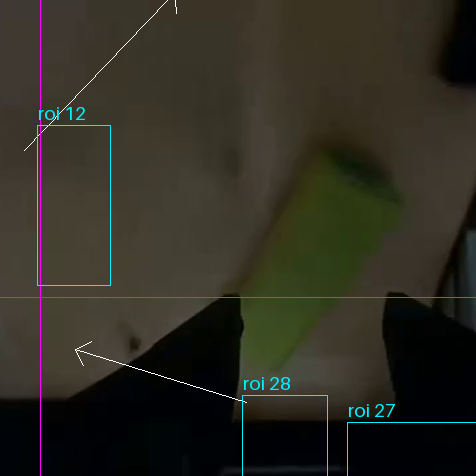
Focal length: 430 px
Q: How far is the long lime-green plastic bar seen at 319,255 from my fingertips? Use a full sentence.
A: The distance separating the long lime-green plastic bar seen at 319,255 from the fingertips is 0.023m.
